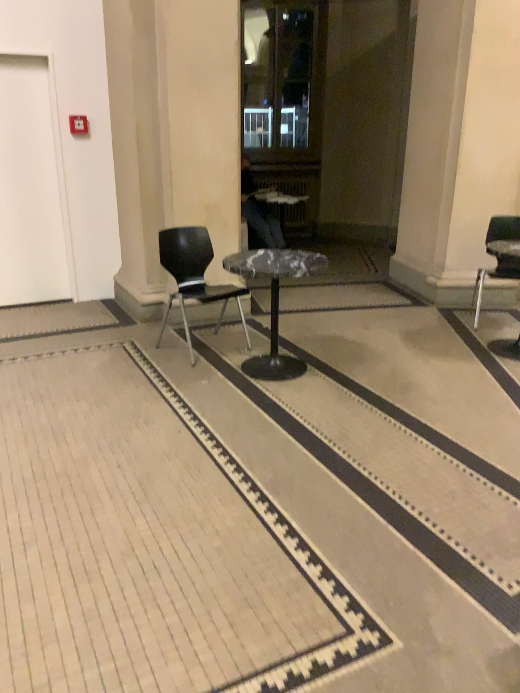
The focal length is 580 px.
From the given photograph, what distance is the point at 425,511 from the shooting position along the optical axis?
2.30 metres

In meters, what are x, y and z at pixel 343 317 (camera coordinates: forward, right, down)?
(4.66, 0.69, -0.18)

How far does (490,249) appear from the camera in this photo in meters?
4.50

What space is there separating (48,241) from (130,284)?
919 mm

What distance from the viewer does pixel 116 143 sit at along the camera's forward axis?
443 centimetres

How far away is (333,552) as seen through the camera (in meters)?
2.06

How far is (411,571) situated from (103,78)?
4405mm

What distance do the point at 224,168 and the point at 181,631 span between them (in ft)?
11.4

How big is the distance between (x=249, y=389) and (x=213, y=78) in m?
2.35

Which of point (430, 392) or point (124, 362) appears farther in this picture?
point (124, 362)

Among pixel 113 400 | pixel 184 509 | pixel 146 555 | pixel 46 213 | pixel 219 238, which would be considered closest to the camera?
pixel 146 555

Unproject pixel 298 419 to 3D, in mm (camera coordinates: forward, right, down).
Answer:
(3041, 206, 426)

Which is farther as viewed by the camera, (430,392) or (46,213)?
(46,213)

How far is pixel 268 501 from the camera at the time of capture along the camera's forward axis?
235cm

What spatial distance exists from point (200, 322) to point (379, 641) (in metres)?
3.16

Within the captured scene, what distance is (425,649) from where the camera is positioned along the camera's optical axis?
66.1 inches

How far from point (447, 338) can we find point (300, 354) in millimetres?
1164

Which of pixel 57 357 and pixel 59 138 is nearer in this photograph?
pixel 57 357

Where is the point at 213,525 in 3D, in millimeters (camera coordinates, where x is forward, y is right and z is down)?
(2207, -172, 714)

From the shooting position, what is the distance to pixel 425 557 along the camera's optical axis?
80.4 inches

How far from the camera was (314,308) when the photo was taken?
15.7 ft

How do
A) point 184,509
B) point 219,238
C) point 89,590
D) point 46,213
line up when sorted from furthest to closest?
1. point 46,213
2. point 219,238
3. point 184,509
4. point 89,590

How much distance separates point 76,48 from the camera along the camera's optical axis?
4609mm
